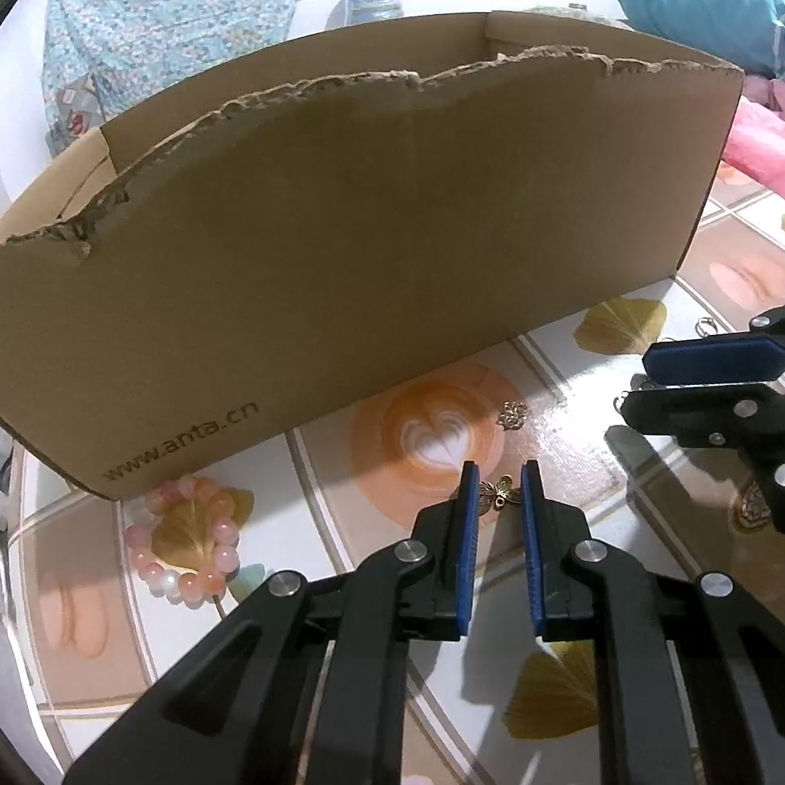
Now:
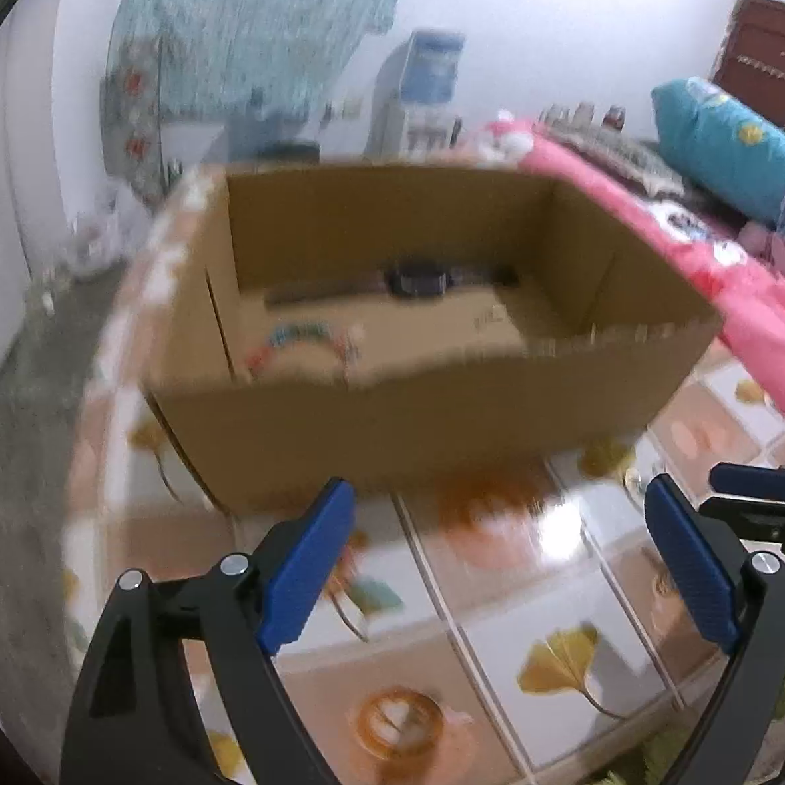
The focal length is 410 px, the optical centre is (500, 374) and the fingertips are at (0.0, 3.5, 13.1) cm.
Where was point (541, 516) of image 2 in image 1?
[525, 430]
